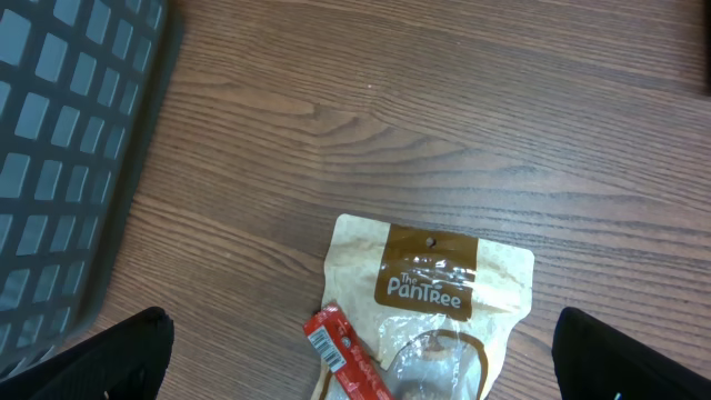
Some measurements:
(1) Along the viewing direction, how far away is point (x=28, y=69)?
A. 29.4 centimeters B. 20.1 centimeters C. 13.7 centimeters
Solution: B.
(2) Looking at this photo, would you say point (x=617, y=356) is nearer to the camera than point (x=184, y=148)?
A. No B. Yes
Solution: B.
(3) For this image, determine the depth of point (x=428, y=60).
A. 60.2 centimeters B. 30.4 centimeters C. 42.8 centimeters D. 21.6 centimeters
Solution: B.
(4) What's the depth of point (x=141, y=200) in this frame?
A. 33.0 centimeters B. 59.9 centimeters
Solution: A.
